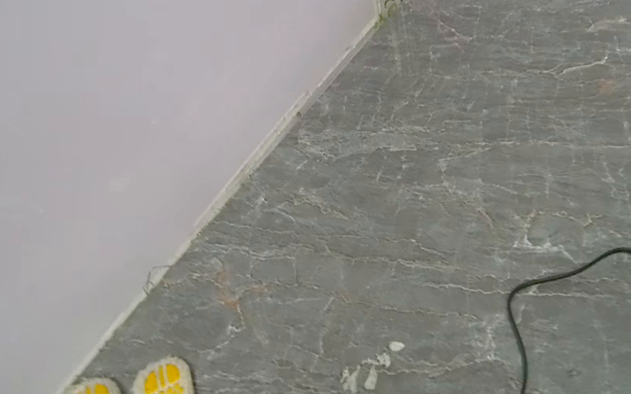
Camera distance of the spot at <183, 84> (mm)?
Approximately 411 millimeters
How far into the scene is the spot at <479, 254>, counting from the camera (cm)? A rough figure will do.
Approximately 30 centimeters
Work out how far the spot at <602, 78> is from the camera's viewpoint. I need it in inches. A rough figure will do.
Approximately 15 inches
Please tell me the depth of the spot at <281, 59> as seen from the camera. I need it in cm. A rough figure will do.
Approximately 50 centimeters
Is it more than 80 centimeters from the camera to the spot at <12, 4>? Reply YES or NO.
NO
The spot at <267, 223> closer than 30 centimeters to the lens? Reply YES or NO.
NO
